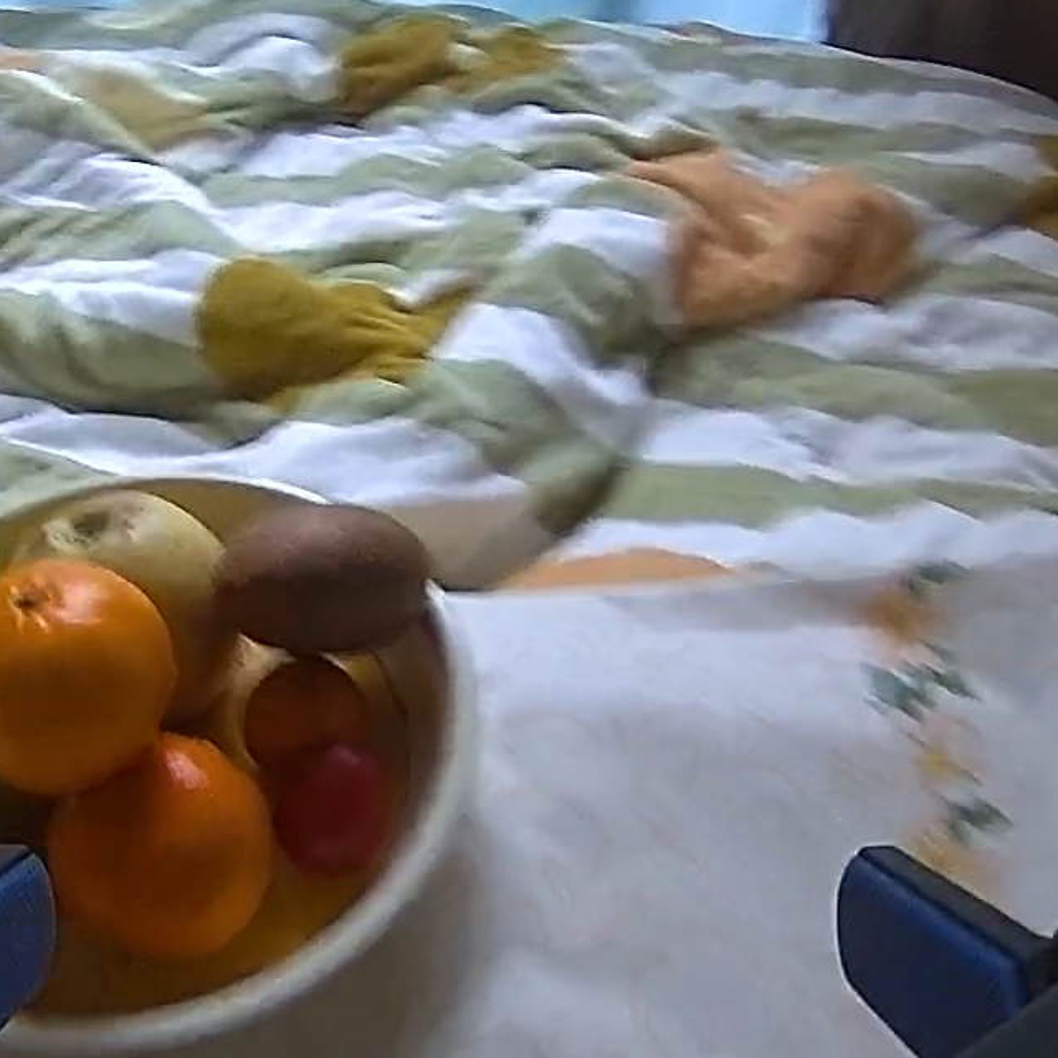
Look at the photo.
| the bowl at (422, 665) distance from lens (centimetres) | 33.3 |
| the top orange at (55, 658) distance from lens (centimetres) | 26.1 |
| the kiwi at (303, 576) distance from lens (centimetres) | 30.9 |
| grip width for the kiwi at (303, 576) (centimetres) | 3.8 |
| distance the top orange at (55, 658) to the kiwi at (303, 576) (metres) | 0.071 |
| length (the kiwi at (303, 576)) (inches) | 2.1 |
